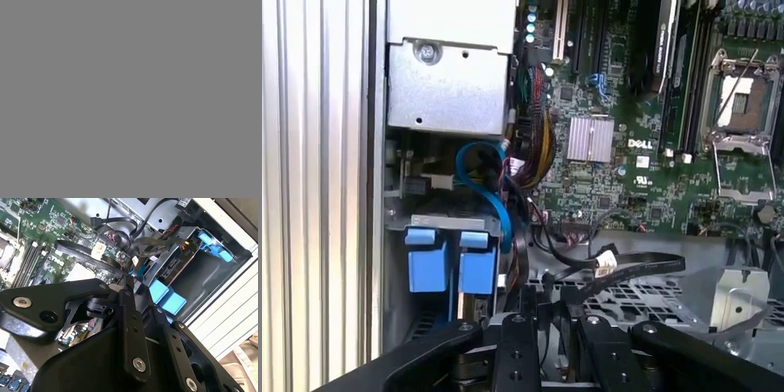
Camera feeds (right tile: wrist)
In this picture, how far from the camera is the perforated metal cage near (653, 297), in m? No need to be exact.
0.33
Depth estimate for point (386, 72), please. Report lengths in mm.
169
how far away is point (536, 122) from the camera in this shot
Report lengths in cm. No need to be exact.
25
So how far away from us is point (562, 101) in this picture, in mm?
318
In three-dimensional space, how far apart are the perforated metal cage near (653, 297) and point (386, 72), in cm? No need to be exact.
31
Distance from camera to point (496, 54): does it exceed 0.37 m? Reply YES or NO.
NO.
